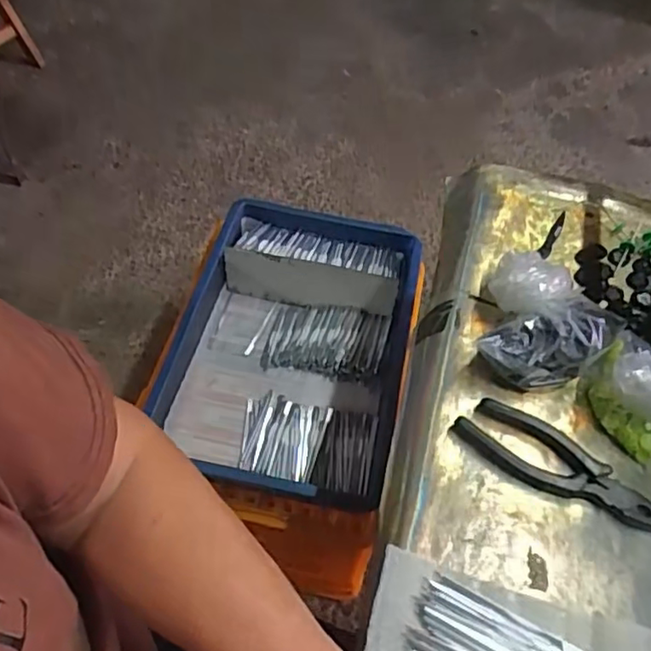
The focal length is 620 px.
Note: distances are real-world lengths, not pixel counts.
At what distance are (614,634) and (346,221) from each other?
2.119 feet

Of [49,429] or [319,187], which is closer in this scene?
[49,429]

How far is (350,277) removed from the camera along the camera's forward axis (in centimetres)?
84.7

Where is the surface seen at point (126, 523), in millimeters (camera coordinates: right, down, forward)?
(-100, 99, 310)

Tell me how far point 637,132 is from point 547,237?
1259 millimetres

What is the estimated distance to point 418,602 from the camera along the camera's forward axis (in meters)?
0.415

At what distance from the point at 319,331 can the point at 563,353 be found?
0.411 metres

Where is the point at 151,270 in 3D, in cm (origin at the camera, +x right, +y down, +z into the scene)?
(-35.8, -11.3, 126.7)

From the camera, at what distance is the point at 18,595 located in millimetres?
243

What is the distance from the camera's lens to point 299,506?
0.742m

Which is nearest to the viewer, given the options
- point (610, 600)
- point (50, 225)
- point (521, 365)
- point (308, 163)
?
point (610, 600)

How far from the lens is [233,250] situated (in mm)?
851

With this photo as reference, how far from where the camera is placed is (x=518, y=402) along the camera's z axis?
0.514 metres

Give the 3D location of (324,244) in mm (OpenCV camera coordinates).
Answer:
(-2, -120, 918)

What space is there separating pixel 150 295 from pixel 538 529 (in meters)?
0.958

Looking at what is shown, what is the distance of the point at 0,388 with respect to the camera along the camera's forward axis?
25.1 centimetres

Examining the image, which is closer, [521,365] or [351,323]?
[521,365]

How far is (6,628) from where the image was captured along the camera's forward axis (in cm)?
23.3

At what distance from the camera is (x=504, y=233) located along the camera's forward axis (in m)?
0.623

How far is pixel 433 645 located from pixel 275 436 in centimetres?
40.3

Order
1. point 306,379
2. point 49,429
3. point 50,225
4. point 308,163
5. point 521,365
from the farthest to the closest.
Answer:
point 308,163 → point 50,225 → point 306,379 → point 521,365 → point 49,429

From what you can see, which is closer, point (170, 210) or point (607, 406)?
point (607, 406)

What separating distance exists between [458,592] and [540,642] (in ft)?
0.191
